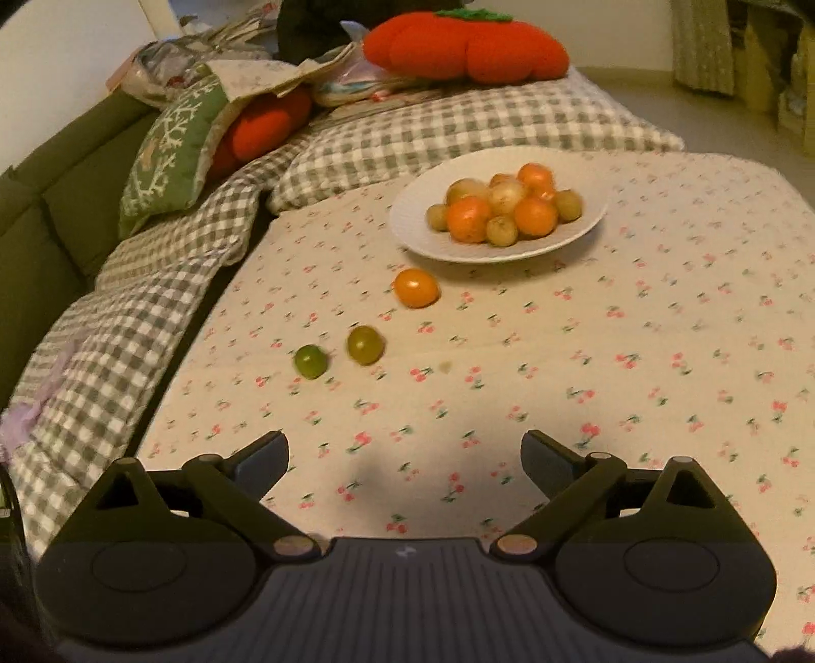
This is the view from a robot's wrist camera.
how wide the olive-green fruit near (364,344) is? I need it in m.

0.030 metres.

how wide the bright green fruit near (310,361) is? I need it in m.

0.028 metres.

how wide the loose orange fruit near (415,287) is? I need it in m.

0.035 metres.

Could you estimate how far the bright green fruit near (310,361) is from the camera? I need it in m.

0.296 metres.

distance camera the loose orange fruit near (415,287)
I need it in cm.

30.5 centimetres.

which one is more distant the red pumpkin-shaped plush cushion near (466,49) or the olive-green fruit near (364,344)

The red pumpkin-shaped plush cushion.

